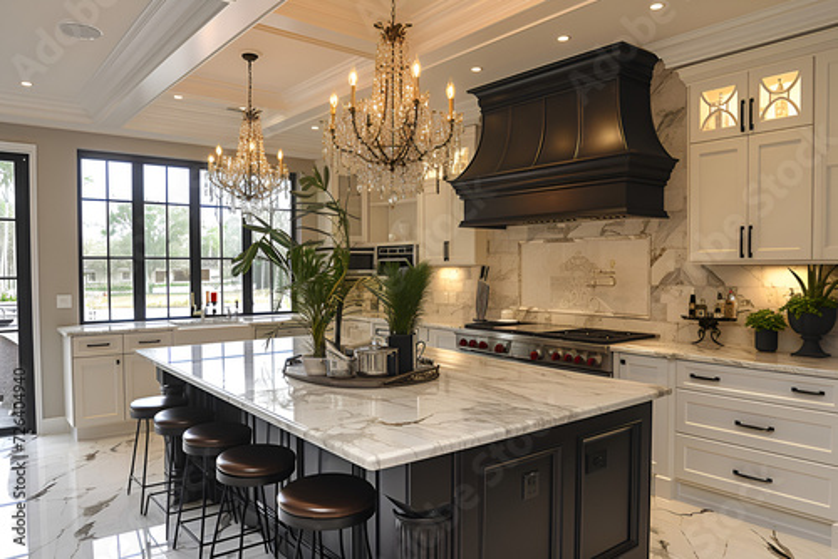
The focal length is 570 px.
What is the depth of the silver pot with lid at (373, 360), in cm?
271.5
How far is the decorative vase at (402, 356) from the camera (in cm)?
278.3
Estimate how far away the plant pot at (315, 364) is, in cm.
281.8
